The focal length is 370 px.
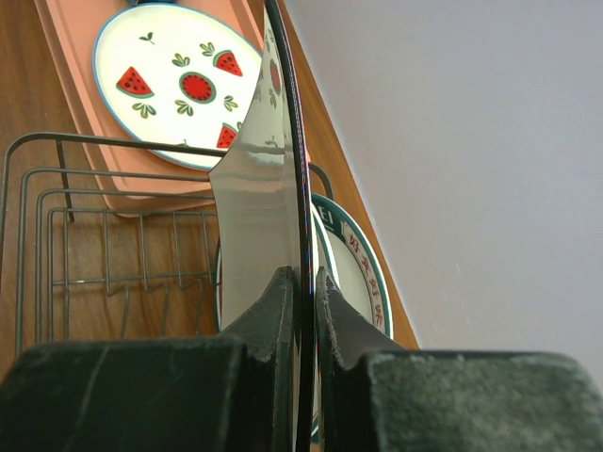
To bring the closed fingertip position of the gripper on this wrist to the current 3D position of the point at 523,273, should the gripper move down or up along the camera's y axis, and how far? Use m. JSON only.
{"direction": "down", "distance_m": 0.027}

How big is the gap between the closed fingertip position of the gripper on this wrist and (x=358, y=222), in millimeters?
385

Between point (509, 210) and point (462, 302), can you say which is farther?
point (462, 302)

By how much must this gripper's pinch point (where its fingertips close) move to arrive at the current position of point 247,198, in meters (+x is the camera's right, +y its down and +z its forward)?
(-0.030, -0.035, 0.039)

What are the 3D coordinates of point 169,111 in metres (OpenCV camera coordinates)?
(-0.144, -0.124, 0.380)

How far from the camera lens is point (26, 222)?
312mm

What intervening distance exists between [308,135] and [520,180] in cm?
27.3

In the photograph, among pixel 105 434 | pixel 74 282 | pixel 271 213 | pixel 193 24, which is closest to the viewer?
pixel 105 434

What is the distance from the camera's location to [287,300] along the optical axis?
108mm

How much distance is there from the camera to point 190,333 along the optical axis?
36.0cm

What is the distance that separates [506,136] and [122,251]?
1.309 ft

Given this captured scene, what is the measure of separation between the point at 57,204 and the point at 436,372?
14.99 inches

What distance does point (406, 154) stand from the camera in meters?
0.477

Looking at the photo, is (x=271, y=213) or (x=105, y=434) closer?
(x=105, y=434)

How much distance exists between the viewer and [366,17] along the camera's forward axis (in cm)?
47.7

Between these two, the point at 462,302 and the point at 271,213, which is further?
the point at 462,302

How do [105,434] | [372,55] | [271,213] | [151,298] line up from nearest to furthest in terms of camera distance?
[105,434]
[271,213]
[151,298]
[372,55]

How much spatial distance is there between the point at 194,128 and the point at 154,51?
95 millimetres

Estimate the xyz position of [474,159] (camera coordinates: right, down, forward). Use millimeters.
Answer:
(185, -81, 412)

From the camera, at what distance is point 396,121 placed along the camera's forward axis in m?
0.478

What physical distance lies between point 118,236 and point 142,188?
0.051 metres

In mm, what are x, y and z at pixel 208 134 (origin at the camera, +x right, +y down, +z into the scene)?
(-108, -105, 397)

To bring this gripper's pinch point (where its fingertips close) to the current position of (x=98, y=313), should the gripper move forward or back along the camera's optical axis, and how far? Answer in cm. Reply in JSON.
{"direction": "forward", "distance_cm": 17.3}

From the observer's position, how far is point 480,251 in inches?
16.89

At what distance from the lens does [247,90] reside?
17.49 inches

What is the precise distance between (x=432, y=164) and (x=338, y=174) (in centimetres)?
13.4

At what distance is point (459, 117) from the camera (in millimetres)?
414
